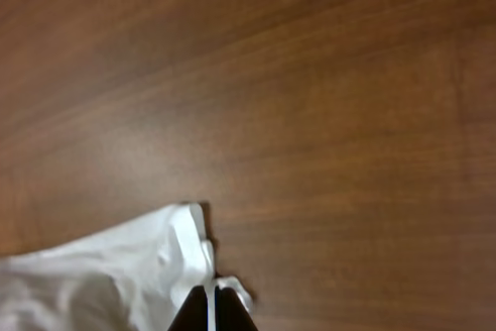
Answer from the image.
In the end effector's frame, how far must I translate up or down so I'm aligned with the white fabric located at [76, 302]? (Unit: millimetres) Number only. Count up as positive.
-194
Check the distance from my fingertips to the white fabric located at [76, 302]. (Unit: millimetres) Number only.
313
